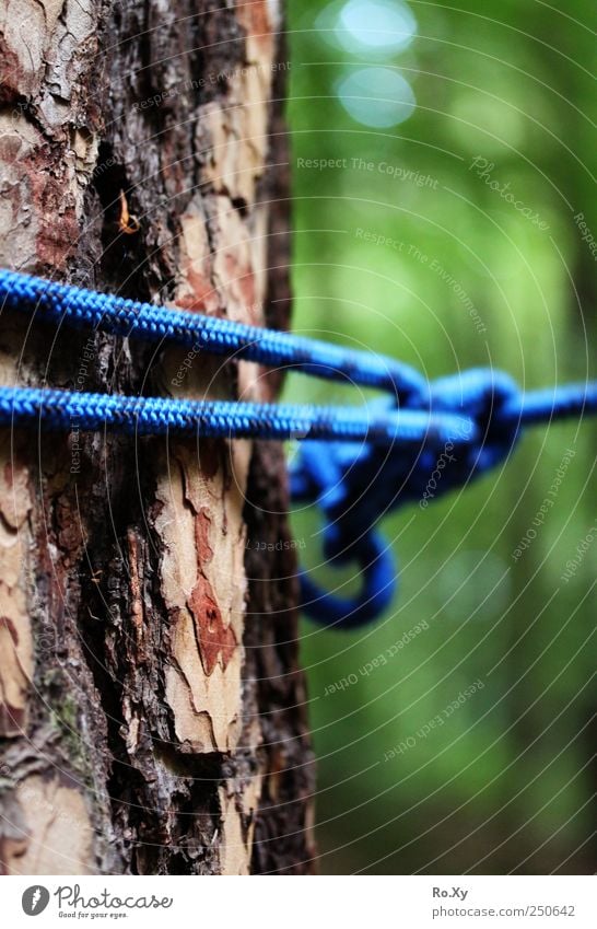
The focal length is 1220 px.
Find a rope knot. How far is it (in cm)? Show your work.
Pixel: (398, 478)
Edges: (302, 590), (494, 373)
Size in pixels = sqrt((494 - 302)**2 + (590 - 373)**2) = 290 px
Real size ~ 9.0 cm
Depth = focal length * real size / size in pixels = 1220 * 9.0 / 290 = 37.9 cm
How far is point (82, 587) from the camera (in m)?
0.31
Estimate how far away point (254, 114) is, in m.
0.35
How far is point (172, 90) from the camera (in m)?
0.33
